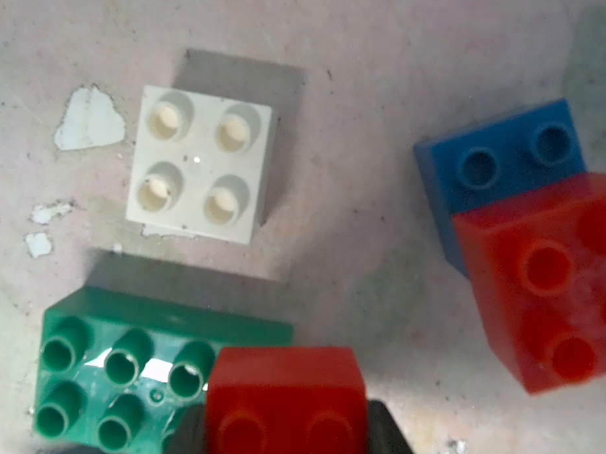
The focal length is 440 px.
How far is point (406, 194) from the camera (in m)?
0.12
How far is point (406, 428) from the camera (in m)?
0.13
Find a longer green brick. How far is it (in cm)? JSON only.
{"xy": [110, 374], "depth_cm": 11.1}
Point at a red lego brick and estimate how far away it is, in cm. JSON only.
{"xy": [286, 415], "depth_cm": 8.4}
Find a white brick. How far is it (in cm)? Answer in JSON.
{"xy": [200, 165], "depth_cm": 10.8}
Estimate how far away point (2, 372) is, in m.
0.14
